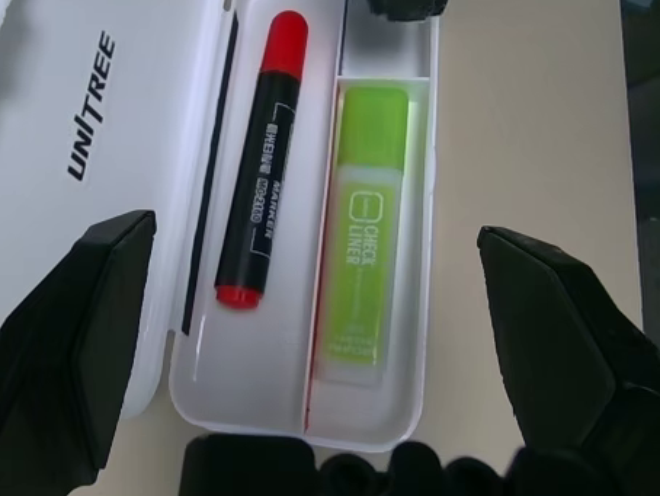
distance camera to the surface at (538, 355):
3.9 in
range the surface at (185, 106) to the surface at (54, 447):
6.6 in
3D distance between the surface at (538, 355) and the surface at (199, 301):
5.5 in
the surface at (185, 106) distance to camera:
8.8 in
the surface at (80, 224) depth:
7.1 in
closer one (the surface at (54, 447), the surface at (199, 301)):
the surface at (54, 447)
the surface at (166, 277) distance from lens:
8.1 in
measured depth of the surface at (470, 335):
8.2 in
